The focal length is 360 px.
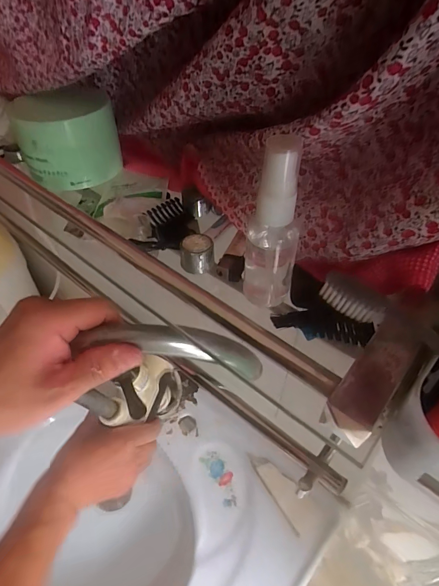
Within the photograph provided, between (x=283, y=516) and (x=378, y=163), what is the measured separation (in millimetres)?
469

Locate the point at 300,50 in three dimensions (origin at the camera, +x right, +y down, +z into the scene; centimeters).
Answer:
(4.0, -11.8, 17.5)

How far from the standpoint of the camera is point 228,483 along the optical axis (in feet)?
1.711

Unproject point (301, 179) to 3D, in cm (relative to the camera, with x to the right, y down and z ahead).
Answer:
(5.3, -7.3, 23.2)

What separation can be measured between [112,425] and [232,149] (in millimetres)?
357

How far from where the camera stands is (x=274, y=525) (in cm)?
47.4

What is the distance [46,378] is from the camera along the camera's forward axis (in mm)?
230

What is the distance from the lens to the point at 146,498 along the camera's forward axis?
0.663m

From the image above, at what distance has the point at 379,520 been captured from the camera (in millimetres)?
1132

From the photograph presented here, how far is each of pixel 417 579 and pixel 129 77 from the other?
144.0cm

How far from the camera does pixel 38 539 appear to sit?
1.107ft

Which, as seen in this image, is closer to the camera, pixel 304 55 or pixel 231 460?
pixel 304 55

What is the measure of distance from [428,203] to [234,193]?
0.133 m

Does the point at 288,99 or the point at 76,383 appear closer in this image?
the point at 288,99

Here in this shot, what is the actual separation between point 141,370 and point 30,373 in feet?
0.784

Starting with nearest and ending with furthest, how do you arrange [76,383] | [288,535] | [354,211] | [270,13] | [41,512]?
1. [270,13]
2. [354,211]
3. [76,383]
4. [41,512]
5. [288,535]

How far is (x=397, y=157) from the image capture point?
179 mm

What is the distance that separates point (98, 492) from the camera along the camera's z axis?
1.346 ft

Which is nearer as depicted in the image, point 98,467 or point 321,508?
point 98,467

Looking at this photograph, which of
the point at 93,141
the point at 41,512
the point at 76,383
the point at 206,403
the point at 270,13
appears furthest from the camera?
the point at 206,403

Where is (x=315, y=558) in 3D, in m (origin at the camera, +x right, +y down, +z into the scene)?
(0.121, 0.333, 0.449)

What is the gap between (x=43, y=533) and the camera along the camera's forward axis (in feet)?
1.127

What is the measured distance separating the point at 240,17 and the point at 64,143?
0.191 metres
